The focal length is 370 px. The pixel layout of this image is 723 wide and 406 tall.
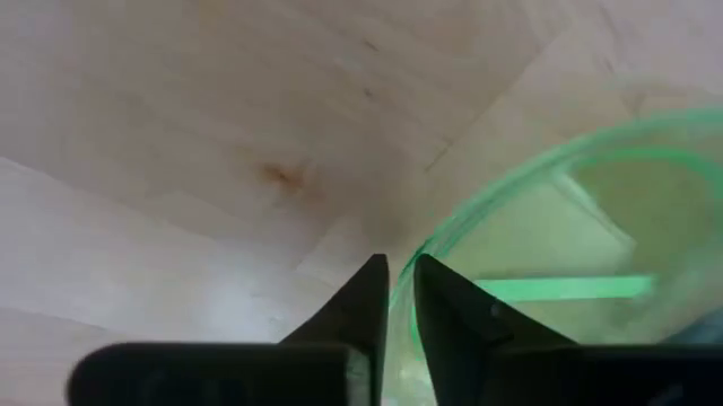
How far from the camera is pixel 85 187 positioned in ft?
0.27

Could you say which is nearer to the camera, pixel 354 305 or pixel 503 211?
pixel 354 305

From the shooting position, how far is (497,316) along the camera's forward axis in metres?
0.07

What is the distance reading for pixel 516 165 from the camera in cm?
10.0

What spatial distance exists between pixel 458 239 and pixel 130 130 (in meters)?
0.09

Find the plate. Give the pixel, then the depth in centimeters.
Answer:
(542,226), 11.7 centimeters

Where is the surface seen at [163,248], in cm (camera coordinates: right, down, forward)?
(-5.3, 1.2, 9.6)

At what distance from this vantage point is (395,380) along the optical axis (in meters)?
0.15

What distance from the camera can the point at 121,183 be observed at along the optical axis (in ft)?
0.27

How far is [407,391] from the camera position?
0.16 m

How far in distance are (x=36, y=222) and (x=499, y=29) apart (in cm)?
11.4

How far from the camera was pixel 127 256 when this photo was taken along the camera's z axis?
3.75 inches

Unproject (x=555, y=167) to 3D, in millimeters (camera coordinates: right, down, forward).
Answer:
(55, -11, 103)

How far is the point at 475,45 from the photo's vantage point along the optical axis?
7.9cm

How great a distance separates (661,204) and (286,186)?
0.12 m

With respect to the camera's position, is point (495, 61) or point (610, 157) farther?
point (610, 157)

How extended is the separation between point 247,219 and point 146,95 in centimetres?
3.7
